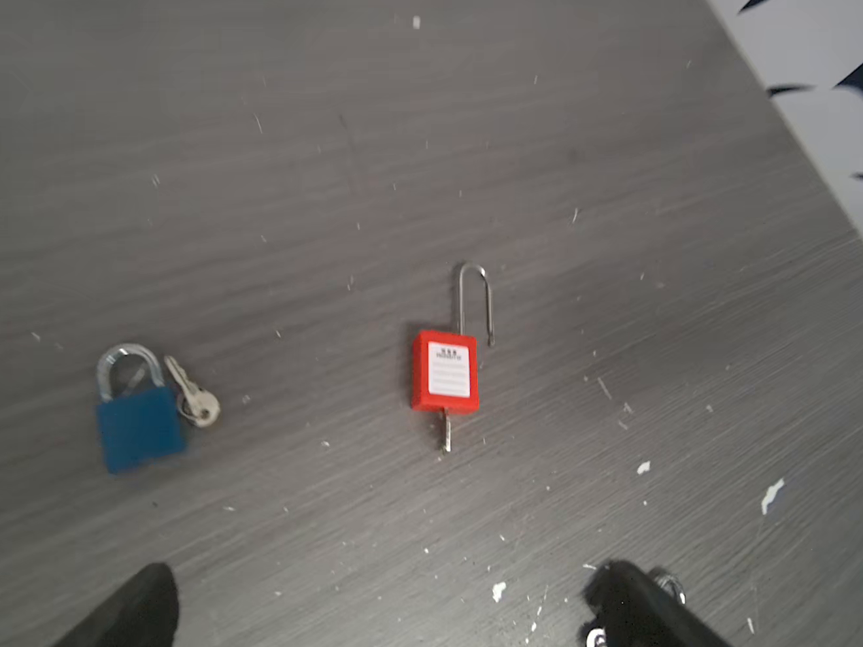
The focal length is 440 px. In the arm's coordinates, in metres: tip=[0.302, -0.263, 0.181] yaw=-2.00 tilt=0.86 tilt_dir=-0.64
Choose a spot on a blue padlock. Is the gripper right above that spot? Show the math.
Blue padlock: pixel (140, 427)
Where the gripper would land: (309, 552)
Error right in the image ≈ -0.093 m
Error up in the image ≈ 0.059 m
Image right, in the arm's axes = (cos(yaw), sin(yaw)) = (cos(-2.00), sin(-2.00)) = (-0.416, -0.909)
Image up, in the arm's axes = (-sin(yaw), cos(yaw)) = (0.909, -0.416)
Move = error right · image right + error up · image up = -0.093 · (-0.416, -0.909) + 0.059 · (0.909, -0.416) = (0.092, 0.060) m
Target = tip + move = (0.302, -0.263) + (0.092, 0.060) = (0.394, -0.203) m
Distance to move = √(0.092² + 0.060²) = 0.110 m
Lined up (within 0.02 m)? 0.110 ≥ 0.02, so no
